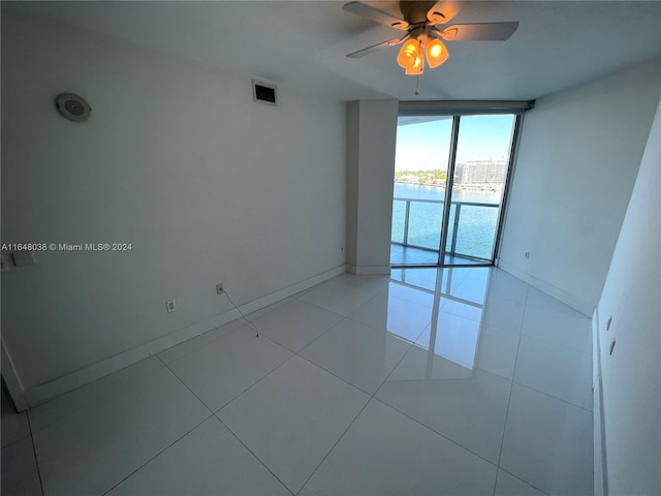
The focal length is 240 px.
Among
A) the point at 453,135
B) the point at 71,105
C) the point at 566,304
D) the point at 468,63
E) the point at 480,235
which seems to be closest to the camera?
the point at 71,105

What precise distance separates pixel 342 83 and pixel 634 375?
9.91ft

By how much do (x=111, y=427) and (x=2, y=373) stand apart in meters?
0.73

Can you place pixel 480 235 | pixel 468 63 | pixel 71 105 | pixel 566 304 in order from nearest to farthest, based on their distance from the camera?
pixel 71 105
pixel 468 63
pixel 566 304
pixel 480 235

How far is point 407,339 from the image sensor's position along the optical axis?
223cm

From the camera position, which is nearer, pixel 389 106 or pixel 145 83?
pixel 145 83

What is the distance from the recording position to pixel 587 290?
2.61 metres

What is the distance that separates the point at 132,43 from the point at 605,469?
367cm

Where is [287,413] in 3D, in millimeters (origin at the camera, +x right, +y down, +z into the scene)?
(-269, 1042, 1532)

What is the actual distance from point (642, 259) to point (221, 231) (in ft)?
9.98

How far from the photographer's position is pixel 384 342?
7.22ft

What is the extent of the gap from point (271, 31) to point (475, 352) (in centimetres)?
286

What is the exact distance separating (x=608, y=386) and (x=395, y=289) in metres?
1.98

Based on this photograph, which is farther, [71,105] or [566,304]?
[566,304]

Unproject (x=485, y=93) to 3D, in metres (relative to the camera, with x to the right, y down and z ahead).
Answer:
(1.85, -1.84, 2.90)

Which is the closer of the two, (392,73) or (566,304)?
(392,73)

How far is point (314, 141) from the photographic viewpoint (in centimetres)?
300

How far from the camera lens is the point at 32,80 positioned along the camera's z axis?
55.3 inches

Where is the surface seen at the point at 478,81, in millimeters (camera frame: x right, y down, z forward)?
(1530, -1722, 2518)

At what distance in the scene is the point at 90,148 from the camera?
1620 millimetres

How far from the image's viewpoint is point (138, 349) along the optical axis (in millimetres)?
1972

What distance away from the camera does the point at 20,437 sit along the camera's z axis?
1398 millimetres

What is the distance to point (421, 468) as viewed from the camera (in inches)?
48.2
